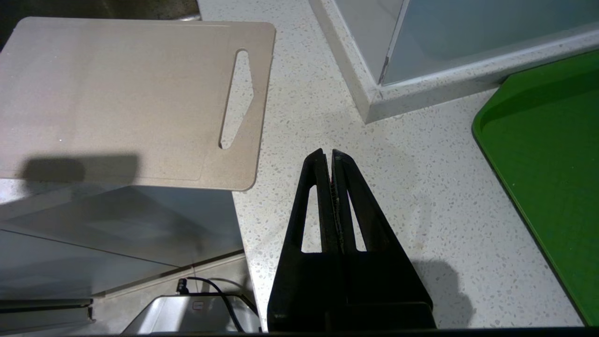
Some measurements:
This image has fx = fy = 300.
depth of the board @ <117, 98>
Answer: around 0.38 metres
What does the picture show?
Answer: A black gripper is above a speckled white counter, with a beige cutting board overhanging the edge on the left and a green tray on the right.
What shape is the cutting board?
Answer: Rectangular with rounded corners
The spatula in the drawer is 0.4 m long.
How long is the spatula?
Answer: The spatula is 0.4 m long.
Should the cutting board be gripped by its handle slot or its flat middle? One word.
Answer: Slot
